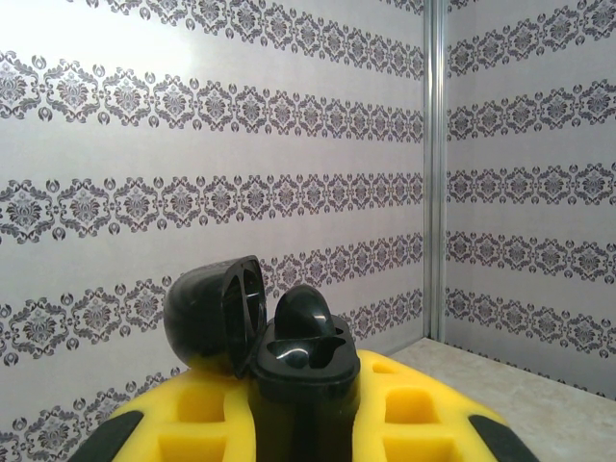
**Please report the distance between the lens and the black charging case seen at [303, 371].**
About 7.0cm

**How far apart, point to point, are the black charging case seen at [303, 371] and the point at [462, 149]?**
About 84.3cm

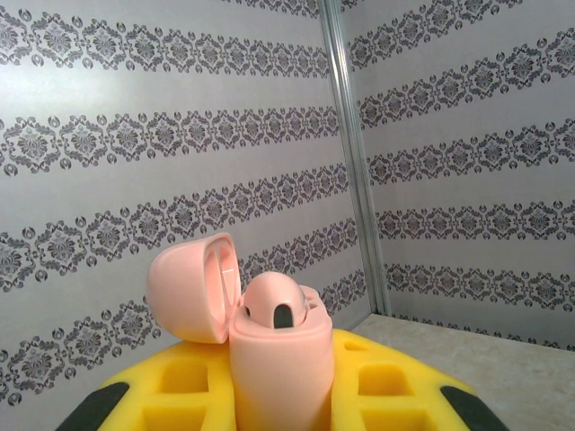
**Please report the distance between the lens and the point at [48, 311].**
About 44.6cm

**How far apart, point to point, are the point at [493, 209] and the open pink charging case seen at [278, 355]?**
About 73.5cm

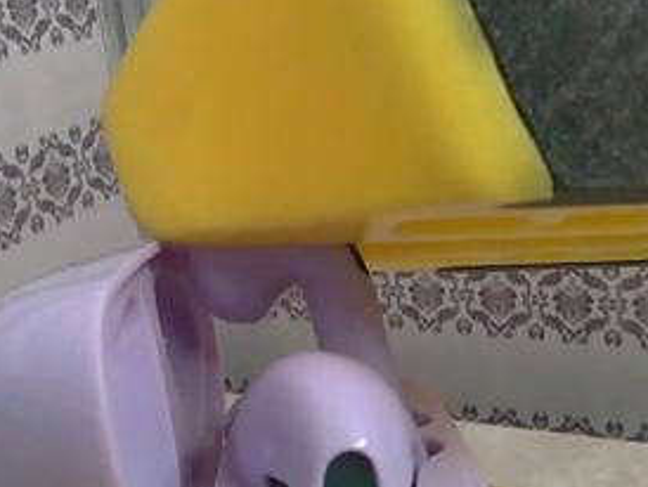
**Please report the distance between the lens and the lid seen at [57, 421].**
About 6.0cm

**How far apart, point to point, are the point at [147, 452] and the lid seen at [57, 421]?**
About 0.7cm

